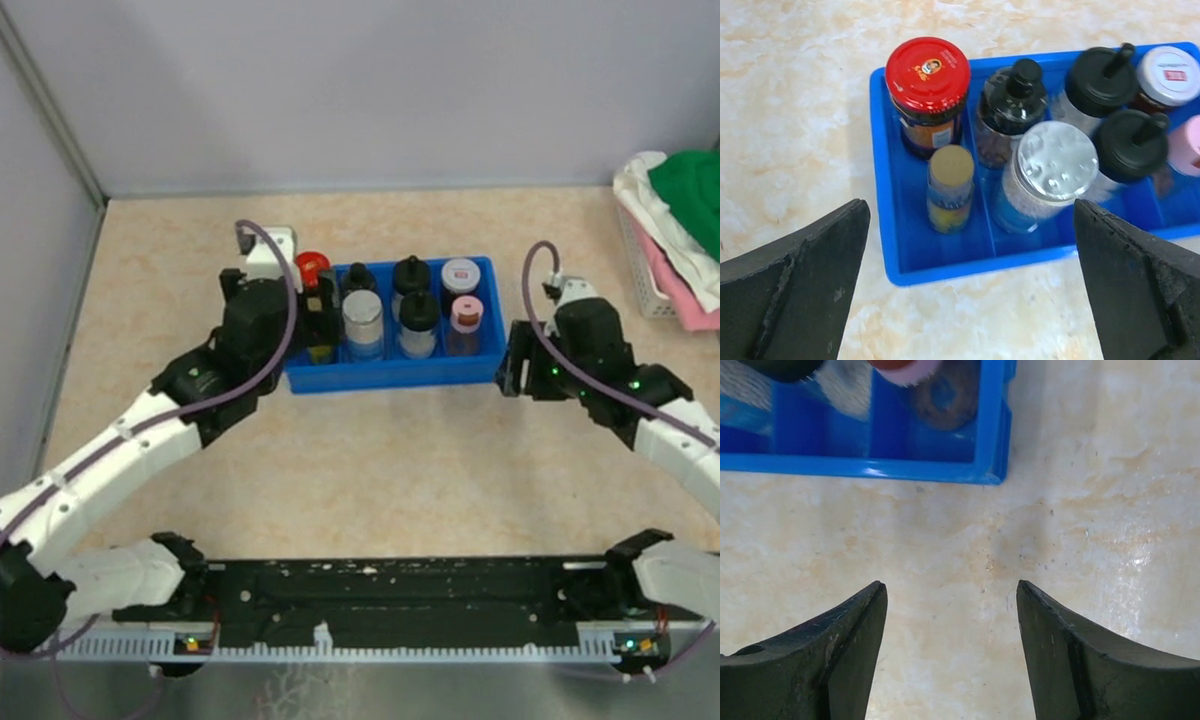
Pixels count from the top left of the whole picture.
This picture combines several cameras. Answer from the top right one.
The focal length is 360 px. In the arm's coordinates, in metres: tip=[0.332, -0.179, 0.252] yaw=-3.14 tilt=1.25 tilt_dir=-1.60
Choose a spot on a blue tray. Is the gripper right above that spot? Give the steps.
Blue tray: at (893, 212)
Spot straight below the gripper: (946, 265)
Offset right in the image ≈ -0.048 m
Offset up in the image ≈ 0.033 m
Image right, in the arm's axes = (cos(yaw), sin(yaw)) = (cos(-3.14), sin(-3.14)) = (-1.000, -0.002)
Image up, in the arm's axes = (-sin(yaw), cos(yaw)) = (0.002, -1.000)
Move = offset right × image right + offset up × image up = -0.048 × (-1.000, -0.002) + 0.033 × (0.002, -1.000) = (0.048, -0.033) m
Goal = tip + move = (0.332, -0.179) + (0.048, -0.033) = (0.380, -0.212) m
Length of the move = √(0.048² + (-0.033)²) = 0.058 m
Lined up (within 0.02 m)? 0.058 ≥ 0.02, so no
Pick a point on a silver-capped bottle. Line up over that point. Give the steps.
Silver-capped bottle: at (1057, 160)
Spot straight below the gripper: (946, 265)
Offset right in the image ≈ 0.067 m
Offset up in the image ≈ 0.054 m
Image right, in the arm's axes = (cos(yaw), sin(yaw)) = (cos(-3.14), sin(-3.14)) = (-1.000, -0.002)
Image up, in the arm's axes = (-sin(yaw), cos(yaw)) = (0.002, -1.000)
Move = offset right × image right + offset up × image up = 0.067 × (-1.000, -0.002) + 0.054 × (0.002, -1.000) = (-0.067, -0.054) m
Goal = tip + move = (0.332, -0.179) + (-0.067, -0.054) = (0.265, -0.233) m
Length of the move = √((-0.067)² + (-0.054)²) = 0.086 m
Lined up to begin with (within 0.02 m)? 0.086 ≥ 0.02, so no
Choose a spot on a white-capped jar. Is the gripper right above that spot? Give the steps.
White-capped jar: at (1170, 76)
Spot straight below the gripper: (946, 265)
Offset right in the image ≈ 0.207 m
Offset up in the image ≈ 0.169 m
Image right, in the arm's axes = (cos(yaw), sin(yaw)) = (cos(-3.14), sin(-3.14)) = (-1.000, -0.002)
Image up, in the arm's axes = (-sin(yaw), cos(yaw)) = (0.002, -1.000)
Move = offset right × image right + offset up × image up = 0.207 × (-1.000, -0.002) + 0.169 × (0.002, -1.000) = (-0.207, -0.169) m
Goal = tip + move = (0.332, -0.179) + (-0.207, -0.169) = (0.125, -0.348) m
Length of the move = √((-0.207)² + (-0.169)²) = 0.267 m
Lined up (within 0.02 m)? 0.267 ≥ 0.02, so no
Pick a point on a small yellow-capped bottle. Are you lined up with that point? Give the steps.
Small yellow-capped bottle: at (952, 170)
Spot straight below the gripper: (946, 265)
Offset right in the image ≈ -0.004 m
Offset up in the image ≈ 0.044 m
Image right, in the arm's axes = (cos(yaw), sin(yaw)) = (cos(-3.14), sin(-3.14)) = (-1.000, -0.002)
Image up, in the arm's axes = (-sin(yaw), cos(yaw)) = (0.002, -1.000)
Move = offset right × image right + offset up × image up = -0.004 × (-1.000, -0.002) + 0.044 × (0.002, -1.000) = (0.004, -0.044) m
Goal = tip + move = (0.332, -0.179) + (0.004, -0.044) = (0.336, -0.223) m
Length of the move = √(0.004² + (-0.044)²) = 0.044 m
Lined up (within 0.02 m)? 0.044 ≥ 0.02, so no
